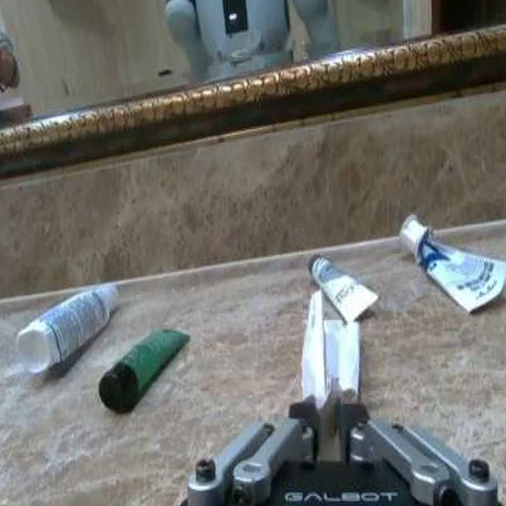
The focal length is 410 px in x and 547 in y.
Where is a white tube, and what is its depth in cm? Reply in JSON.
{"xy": [64, 328], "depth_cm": 38.5}
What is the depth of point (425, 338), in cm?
33.5
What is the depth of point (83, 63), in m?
1.031
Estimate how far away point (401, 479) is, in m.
0.148
